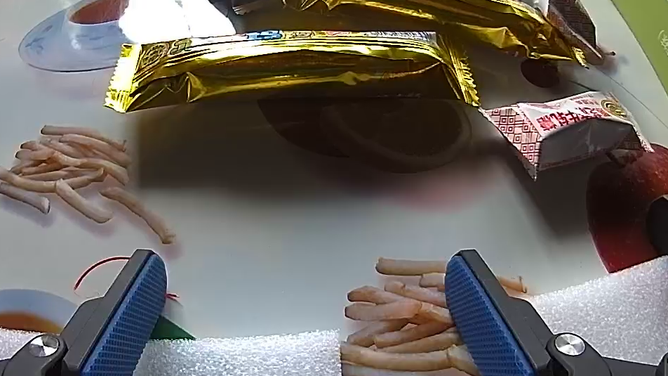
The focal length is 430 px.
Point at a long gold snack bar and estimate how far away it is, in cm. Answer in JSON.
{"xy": [271, 63], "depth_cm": 14.1}
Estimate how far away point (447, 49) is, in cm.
15.8
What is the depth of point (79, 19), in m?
0.195
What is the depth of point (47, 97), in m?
0.163
